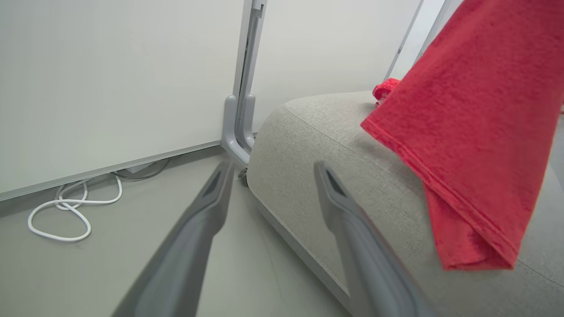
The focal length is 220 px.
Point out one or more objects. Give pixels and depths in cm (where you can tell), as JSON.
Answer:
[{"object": "seat", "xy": [308, 145], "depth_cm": 38.0}, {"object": "grey wall post", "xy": [239, 128], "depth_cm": 77.4}, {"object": "white cable", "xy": [66, 207]}]

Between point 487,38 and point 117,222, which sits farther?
point 117,222

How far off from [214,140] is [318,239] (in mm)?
497

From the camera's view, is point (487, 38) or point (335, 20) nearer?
point (487, 38)

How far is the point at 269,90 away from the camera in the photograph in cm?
77.8

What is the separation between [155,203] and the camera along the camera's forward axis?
1.874 ft

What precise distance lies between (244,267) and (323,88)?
31.73 inches

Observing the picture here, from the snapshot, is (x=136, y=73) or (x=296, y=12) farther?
(x=296, y=12)

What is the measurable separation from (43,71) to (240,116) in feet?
1.586

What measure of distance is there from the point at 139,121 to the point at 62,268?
34.3 cm

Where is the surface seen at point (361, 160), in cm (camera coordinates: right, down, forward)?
(12.1, 1.5, 32.7)

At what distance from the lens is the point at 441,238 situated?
246 mm

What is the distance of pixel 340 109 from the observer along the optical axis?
0.426 meters

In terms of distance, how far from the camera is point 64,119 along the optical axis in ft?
1.382

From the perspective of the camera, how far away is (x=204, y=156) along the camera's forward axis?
2.552 ft

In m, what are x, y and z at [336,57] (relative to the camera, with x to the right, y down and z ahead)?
(0.239, -0.409, 0.931)

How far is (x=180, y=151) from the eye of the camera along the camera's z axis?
0.662m

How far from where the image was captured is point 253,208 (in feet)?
2.074
